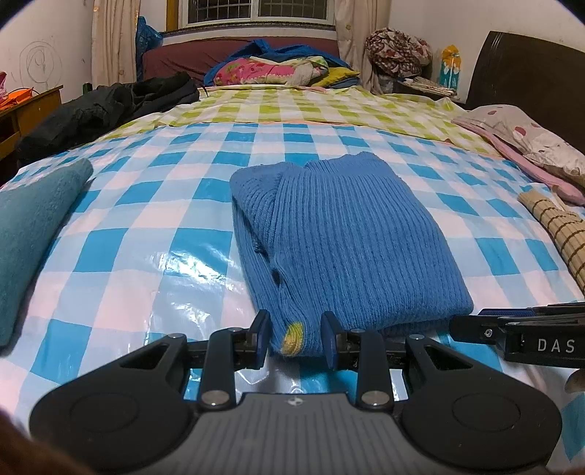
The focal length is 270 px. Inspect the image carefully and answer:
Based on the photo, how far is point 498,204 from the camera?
1.191 feet

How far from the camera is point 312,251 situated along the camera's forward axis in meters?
0.18

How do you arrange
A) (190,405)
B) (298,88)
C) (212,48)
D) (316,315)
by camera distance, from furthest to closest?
(212,48)
(298,88)
(316,315)
(190,405)

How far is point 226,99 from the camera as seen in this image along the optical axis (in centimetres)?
81.3

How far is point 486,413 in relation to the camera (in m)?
0.04

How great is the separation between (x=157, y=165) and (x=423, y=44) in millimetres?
2188

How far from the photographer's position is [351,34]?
1.57 meters

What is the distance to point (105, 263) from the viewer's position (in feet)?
0.70

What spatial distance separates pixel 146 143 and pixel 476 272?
593 millimetres

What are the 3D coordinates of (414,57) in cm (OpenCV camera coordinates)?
(84.9, -140.6, 143.3)

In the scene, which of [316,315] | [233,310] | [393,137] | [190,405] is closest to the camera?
[190,405]

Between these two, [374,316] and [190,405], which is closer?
[190,405]

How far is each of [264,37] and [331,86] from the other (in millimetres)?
725

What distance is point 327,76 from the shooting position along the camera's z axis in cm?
155.5

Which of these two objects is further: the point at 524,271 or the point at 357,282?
the point at 524,271

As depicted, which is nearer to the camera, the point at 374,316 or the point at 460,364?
the point at 460,364

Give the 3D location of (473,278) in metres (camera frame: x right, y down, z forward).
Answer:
(0.185, 0.025, 0.239)

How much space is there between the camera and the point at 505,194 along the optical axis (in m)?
0.41

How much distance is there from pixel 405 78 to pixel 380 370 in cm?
215.8

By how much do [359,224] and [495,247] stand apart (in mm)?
216

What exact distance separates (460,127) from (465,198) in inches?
27.14

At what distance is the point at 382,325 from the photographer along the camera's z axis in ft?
0.54

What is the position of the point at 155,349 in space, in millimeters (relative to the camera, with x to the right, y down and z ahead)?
(-49, 33, 83)
